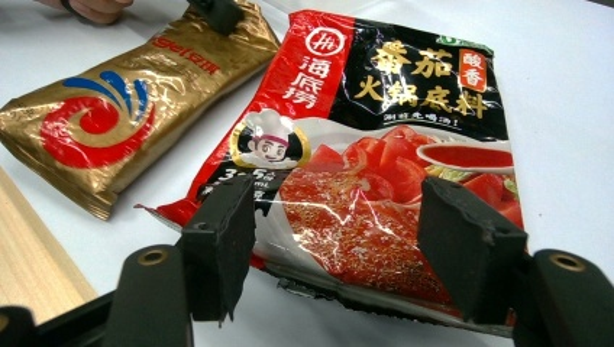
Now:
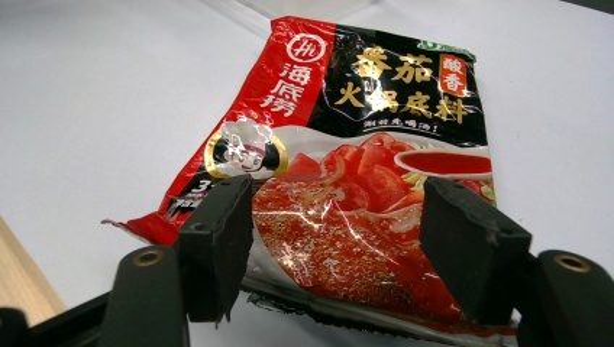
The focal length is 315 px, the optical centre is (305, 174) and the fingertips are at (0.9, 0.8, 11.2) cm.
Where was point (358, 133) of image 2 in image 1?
[379, 126]
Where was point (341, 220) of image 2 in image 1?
[367, 210]
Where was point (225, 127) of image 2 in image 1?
[248, 118]
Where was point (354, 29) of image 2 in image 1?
[373, 23]
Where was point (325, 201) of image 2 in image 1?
[351, 191]
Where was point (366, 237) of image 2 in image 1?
[393, 226]
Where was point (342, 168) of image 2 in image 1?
[364, 160]
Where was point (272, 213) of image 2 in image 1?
[300, 202]
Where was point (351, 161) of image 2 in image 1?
[372, 153]
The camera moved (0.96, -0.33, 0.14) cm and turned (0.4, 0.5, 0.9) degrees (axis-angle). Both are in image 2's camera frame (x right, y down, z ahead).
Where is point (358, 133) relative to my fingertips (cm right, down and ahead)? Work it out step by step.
Same point in image 1: (379, 126)
Lens distortion: small
Without the rotation = (379, 126) rotated by (-0.4, -0.5, -0.9) degrees = (375, 127)
Shift in x = 375 - 358 = 17 px
Pixels from centre = 375 - 305 = 70 px
Depth = (focal length * move right - pixels from centre * move ahead) / shift = (315 * 0.96 - 70 * 0.14) / 17 = (302.4 - 9.8) / 17 = 292.6 / 17 = 17.2 cm
Right of the camera = (x - centre x) * depth / focal length = (358 - 305) * 17.2 / 315 = 2.9 cm
Down from the camera = (y - centre y) * depth / focal length = (133 - 174) * 17.2 / 315 = -2.2 cm
From the fingertips = (right, down, depth) - fingertips = (2.9, -2.2, 17.2) - (0.9, 0.8, 11.2) = (2.0, -3.0, 6.0) cm
If I closed now, would that point be between the fingertips? no
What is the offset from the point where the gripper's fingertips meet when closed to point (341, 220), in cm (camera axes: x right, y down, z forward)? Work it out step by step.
Same point in image 1: (367, 210)
Lens distortion: small
Without the rotation = (367, 210) rotated by (-0.4, -0.5, -0.9) degrees = (365, 211)
Shift in x = 365 - 341 = 24 px
Pixels from centre = 365 - 305 = 60 px
Depth = (focal length * move right - pixels from centre * move ahead) / shift = (315 * 0.96 - 60 * 0.14) / 24 = (302.4 - 8.4) / 24 = 294 / 24 = 12.2 cm
Right of the camera = (x - centre x) * depth / focal length = (341 - 305) * 12.2 / 315 = 1.4 cm
Down from the camera = (y - centre y) * depth / focal length = (220 - 174) * 12.2 / 315 = 1.8 cm
From the fingertips = (right, down, depth) - fingertips = (1.4, 1.8, 12.2) - (0.9, 0.8, 11.2) = (0.5, 1.0, 1.0) cm
If I closed now, would that point be between the fingertips? maybe
